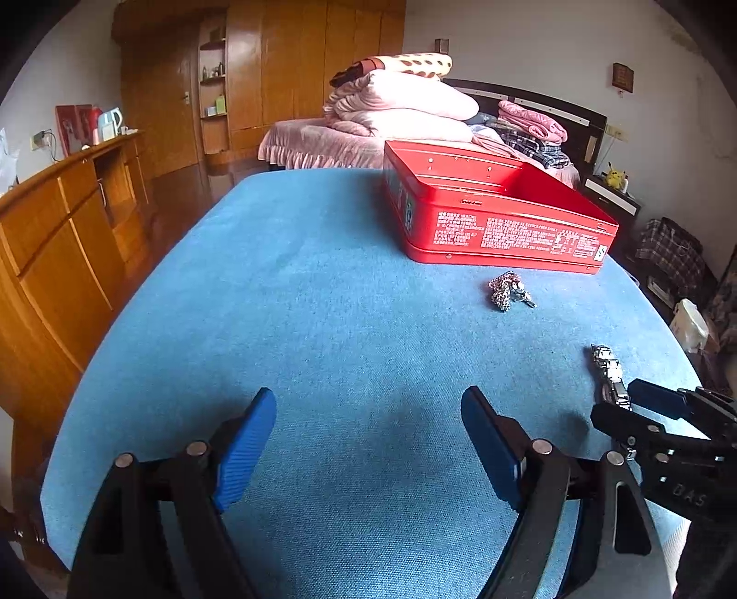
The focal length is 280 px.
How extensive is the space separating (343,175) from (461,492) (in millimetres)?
439

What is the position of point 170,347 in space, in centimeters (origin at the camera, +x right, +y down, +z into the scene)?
(-13.2, 2.2, 15.5)

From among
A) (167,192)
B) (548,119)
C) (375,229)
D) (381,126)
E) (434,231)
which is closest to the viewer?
(434,231)

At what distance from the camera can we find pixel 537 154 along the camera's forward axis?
132.1 cm

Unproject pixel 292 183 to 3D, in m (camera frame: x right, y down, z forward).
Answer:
(-0.114, -0.197, 0.385)

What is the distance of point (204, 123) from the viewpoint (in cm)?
233.3

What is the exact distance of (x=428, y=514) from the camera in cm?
9.8

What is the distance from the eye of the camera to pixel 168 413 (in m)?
0.121

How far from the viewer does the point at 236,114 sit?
2305mm

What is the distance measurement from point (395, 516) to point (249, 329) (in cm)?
13.8

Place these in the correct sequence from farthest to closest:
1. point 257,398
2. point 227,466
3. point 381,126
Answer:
1. point 381,126
2. point 257,398
3. point 227,466

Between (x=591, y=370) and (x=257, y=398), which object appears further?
(x=591, y=370)

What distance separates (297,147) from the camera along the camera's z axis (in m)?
1.452

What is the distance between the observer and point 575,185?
1581mm

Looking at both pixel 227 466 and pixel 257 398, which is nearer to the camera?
pixel 227 466

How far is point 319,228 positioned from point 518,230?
191 millimetres

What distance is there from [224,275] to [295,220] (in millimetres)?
110

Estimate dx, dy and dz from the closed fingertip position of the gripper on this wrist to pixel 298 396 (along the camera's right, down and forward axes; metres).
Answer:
(-0.036, 0.008, 0.010)

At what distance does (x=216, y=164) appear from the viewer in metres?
2.615

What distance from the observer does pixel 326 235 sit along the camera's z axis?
26.5 centimetres

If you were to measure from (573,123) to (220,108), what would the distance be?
3.525 m

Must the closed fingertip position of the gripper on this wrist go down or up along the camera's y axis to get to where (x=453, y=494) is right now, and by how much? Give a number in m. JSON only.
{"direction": "down", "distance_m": 0.046}

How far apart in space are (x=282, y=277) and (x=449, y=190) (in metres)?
0.144

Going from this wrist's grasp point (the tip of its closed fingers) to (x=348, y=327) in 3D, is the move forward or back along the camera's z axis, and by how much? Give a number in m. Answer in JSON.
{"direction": "forward", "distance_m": 0.047}

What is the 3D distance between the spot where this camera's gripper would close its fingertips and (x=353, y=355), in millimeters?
35

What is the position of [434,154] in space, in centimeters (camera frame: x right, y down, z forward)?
(9.9, -23.9, 36.7)

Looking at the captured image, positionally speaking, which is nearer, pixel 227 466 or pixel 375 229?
pixel 227 466
